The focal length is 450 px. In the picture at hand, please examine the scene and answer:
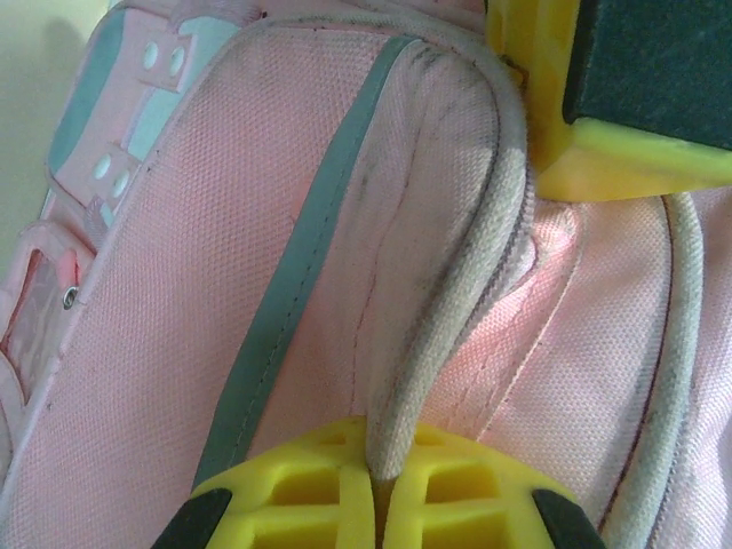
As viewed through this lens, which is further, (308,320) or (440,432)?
(308,320)

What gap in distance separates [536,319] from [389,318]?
32 mm

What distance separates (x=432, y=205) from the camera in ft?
0.249

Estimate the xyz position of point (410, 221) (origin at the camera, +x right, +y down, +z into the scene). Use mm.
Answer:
(8, -10, 81)

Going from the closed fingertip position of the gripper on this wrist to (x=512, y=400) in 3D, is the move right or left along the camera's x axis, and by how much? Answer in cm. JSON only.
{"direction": "right", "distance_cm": 2.7}

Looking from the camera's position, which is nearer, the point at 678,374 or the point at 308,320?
the point at 678,374

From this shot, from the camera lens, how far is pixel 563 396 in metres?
0.083

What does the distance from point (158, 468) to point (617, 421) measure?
0.114 m

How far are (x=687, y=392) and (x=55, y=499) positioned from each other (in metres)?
0.170

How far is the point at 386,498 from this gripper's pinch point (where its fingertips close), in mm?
27

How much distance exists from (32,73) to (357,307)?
1.445ft

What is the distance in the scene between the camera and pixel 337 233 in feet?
0.335

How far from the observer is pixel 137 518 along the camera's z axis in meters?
0.127

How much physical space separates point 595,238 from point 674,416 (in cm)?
3.6

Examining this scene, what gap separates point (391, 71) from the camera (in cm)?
9.6

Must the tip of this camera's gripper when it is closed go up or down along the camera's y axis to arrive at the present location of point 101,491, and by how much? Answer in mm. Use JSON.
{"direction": "down", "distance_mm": 29}

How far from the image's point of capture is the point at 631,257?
0.088 meters

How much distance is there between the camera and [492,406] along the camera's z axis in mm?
87

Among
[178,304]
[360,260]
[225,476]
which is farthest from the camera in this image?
[178,304]

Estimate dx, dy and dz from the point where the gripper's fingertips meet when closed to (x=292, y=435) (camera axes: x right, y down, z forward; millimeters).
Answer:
(-18, 3, 11)

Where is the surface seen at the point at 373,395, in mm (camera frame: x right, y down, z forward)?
(2, 19, 73)

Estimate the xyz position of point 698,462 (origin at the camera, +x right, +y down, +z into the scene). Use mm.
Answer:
(60, 33, 80)

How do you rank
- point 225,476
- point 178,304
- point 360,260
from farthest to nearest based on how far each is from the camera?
point 178,304 → point 360,260 → point 225,476

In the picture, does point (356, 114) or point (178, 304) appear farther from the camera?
point (178, 304)

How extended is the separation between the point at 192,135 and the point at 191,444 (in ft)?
0.277

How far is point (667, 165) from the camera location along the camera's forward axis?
0.066 meters

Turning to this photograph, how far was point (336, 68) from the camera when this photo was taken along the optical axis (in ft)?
0.355
